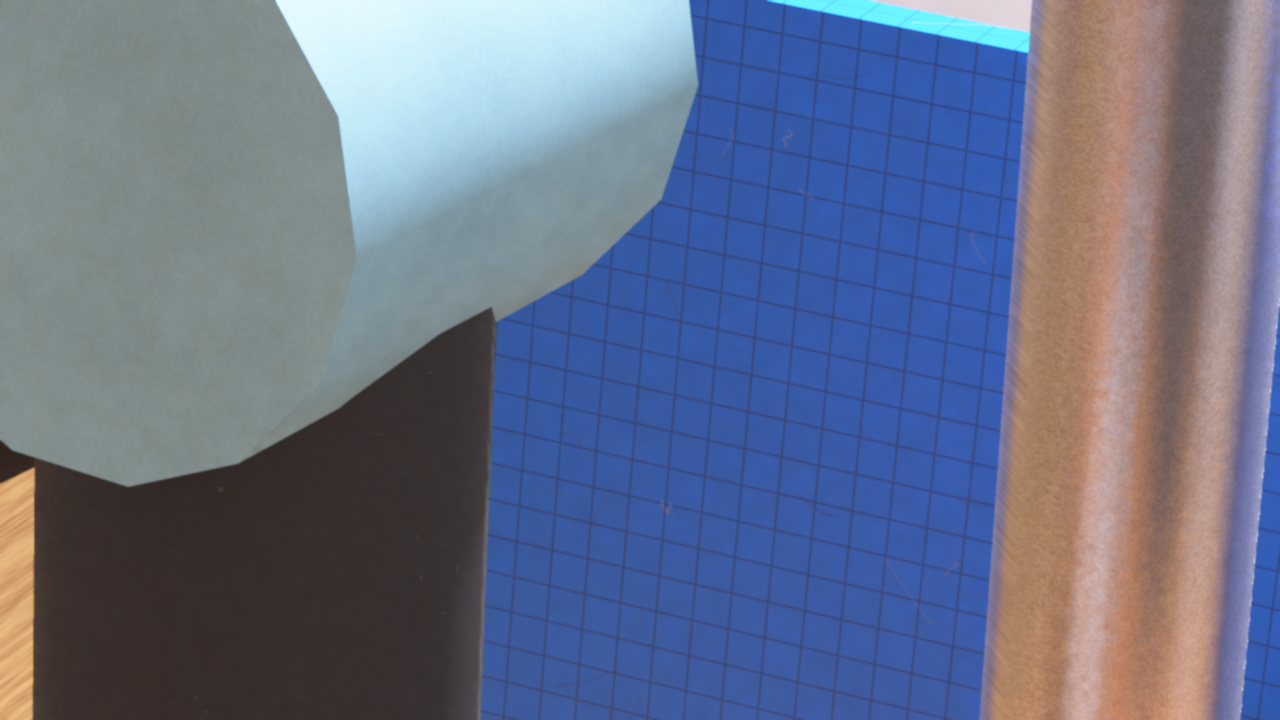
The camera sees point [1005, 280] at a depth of 5.7 feet.
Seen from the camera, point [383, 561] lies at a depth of 2.8 feet.
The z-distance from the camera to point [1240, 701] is 5.0 feet.
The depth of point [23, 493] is 13.9 feet.
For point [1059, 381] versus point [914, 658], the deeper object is point [914, 658].
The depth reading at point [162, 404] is 2.7 feet.
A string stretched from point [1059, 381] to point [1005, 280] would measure 0.9 feet.
